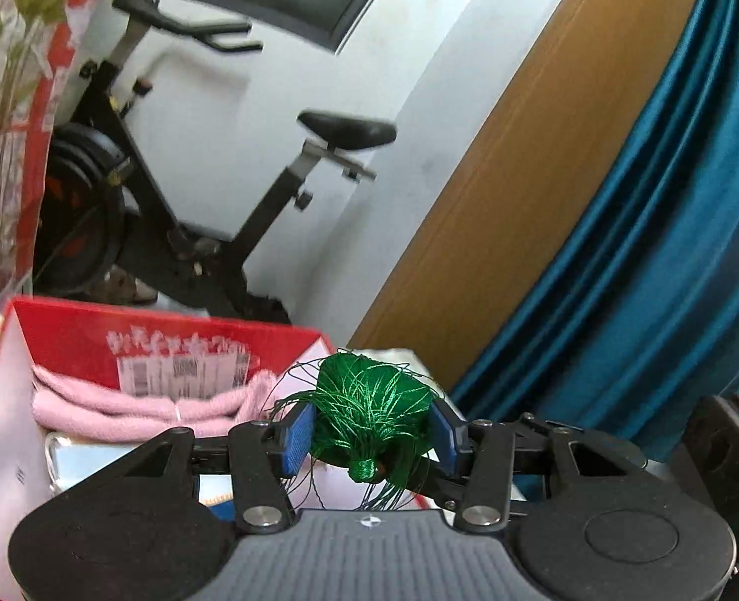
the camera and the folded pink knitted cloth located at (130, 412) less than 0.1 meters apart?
no
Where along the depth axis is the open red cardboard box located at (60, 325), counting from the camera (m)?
0.228
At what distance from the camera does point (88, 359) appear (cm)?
25.6
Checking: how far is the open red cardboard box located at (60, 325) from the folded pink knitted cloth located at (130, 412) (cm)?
9.6
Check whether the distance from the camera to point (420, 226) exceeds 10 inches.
yes
